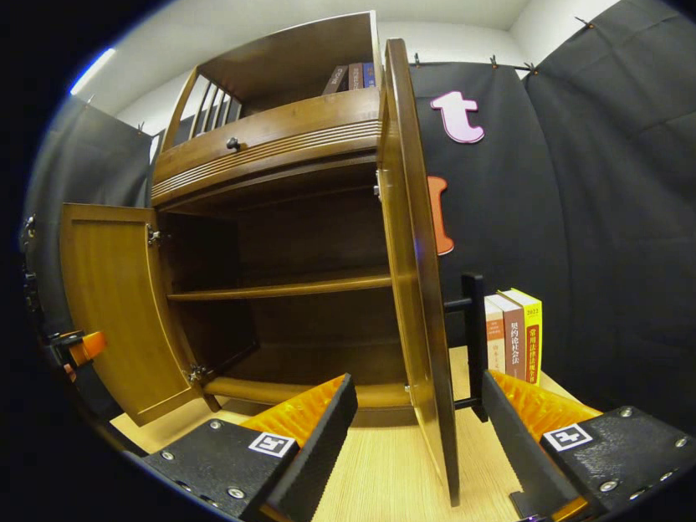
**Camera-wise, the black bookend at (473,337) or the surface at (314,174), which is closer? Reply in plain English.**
Looks like the black bookend at (473,337).

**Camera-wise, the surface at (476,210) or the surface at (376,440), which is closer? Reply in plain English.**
Looks like the surface at (376,440).

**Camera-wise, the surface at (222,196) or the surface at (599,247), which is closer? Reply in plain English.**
Looks like the surface at (222,196).

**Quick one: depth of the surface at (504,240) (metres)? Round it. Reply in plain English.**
Its depth is about 0.85 m.

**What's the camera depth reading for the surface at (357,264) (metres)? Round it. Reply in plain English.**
0.77 m or so.

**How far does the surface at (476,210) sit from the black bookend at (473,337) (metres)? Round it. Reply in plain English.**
That's roughly 0.85 m.

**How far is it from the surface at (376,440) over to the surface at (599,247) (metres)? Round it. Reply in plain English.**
About 0.98 m apart.

